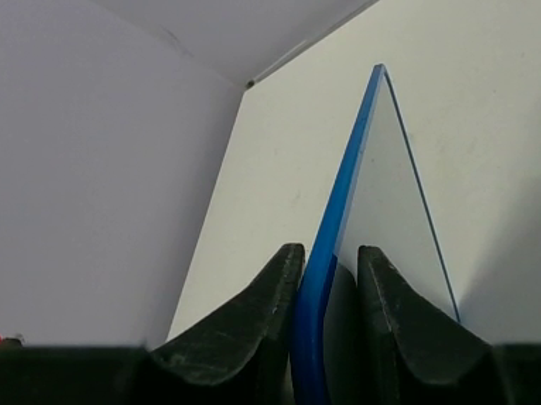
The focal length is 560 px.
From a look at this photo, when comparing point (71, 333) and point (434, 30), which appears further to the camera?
point (71, 333)

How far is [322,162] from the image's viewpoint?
69.5cm

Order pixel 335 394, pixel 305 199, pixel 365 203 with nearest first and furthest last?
1. pixel 335 394
2. pixel 365 203
3. pixel 305 199

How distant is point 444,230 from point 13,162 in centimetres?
66.2

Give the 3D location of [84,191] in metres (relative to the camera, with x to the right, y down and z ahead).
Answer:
(-0.290, -0.019, 0.909)

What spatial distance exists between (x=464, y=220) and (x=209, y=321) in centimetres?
39.6

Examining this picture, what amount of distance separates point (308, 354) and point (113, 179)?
875 mm

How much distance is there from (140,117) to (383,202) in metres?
0.835

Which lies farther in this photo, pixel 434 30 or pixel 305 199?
pixel 305 199

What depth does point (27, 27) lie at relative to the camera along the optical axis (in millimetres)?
905

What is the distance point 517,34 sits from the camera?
485 millimetres

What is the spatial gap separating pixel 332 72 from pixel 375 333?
28.57 inches

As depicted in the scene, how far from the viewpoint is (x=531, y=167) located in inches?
16.21

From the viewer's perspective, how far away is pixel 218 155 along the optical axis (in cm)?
105.2

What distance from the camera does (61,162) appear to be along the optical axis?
35.34 inches

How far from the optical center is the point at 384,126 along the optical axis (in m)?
0.241

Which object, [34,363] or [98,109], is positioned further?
[98,109]

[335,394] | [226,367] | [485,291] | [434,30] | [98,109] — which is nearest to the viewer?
[226,367]

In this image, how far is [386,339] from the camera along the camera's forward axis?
8.1 cm

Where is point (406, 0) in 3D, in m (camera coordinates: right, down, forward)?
(0.173, -0.258, 0.686)

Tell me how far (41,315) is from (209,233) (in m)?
0.267

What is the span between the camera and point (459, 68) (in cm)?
53.8

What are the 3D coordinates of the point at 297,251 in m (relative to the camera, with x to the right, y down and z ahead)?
(0.007, 0.012, 0.139)
